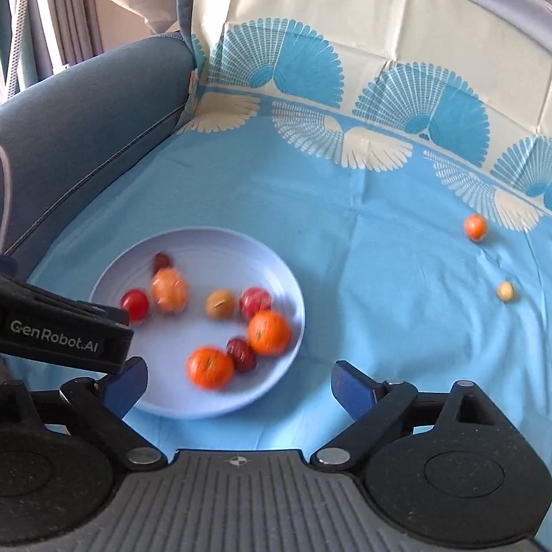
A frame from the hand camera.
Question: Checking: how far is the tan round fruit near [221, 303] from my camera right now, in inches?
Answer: About 11.4 inches from the camera.

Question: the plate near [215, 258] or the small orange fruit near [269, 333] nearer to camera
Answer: The small orange fruit is nearer the lens.

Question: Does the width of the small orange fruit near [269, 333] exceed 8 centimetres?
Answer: No.

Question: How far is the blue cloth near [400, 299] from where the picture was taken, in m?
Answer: Approximately 0.316 metres.

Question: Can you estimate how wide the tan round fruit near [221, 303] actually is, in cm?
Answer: It measures about 2.8 centimetres.

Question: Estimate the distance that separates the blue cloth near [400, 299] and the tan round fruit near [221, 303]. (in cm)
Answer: It's about 19.1 centimetres.

